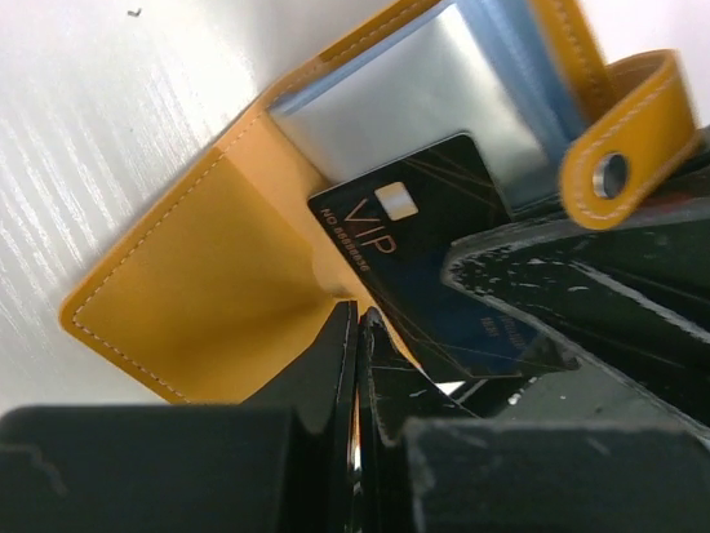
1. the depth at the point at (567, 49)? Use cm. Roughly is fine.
11cm
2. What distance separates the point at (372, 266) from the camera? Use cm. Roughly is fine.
15cm
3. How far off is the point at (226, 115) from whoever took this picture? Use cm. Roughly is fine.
14cm
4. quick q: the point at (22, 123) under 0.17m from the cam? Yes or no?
Yes
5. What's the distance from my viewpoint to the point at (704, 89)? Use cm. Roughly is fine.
26cm
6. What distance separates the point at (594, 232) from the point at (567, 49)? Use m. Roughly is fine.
0.04m
